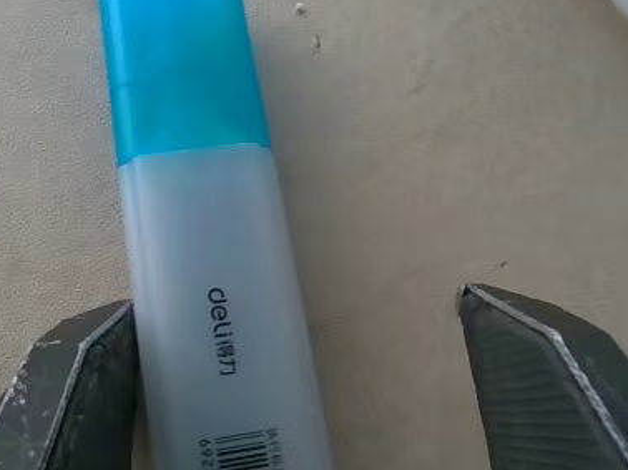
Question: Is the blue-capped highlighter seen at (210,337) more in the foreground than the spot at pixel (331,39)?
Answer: yep

